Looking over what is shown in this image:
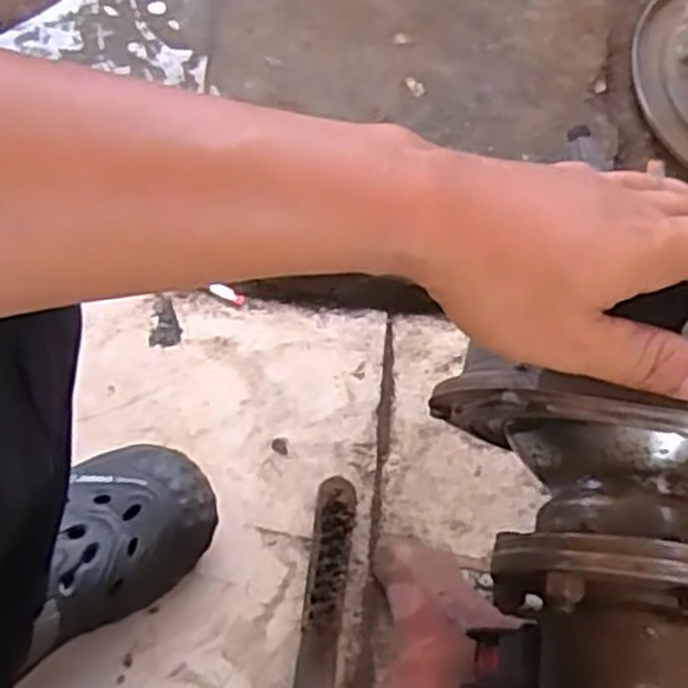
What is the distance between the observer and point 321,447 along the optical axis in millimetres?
699

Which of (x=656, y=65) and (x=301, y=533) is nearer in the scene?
(x=301, y=533)

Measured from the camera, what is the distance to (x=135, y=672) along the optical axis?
0.626 meters

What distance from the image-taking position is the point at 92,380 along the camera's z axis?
2.294 ft

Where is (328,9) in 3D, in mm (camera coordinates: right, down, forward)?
(-16, -332, 826)

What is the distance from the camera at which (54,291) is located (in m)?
0.256

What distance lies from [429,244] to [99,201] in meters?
0.103

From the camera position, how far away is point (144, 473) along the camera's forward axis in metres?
0.621

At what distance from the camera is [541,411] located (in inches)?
14.34

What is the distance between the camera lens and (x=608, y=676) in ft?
1.134

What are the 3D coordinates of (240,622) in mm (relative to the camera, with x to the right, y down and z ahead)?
(-80, 215, 647)

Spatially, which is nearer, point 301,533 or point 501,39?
point 301,533

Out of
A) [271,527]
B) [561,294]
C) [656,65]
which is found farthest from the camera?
[656,65]

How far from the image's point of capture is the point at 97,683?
2.033 ft

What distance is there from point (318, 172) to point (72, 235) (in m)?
0.076

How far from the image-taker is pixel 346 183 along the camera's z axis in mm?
263

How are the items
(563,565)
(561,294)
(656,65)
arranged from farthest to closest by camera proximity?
(656,65)
(563,565)
(561,294)

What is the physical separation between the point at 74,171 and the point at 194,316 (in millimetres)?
494

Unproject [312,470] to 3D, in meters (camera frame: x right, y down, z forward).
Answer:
(-0.026, 0.105, 0.691)

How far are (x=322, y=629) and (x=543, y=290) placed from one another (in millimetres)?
418

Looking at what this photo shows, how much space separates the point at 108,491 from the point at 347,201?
0.423 m

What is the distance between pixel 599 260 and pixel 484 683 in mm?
285
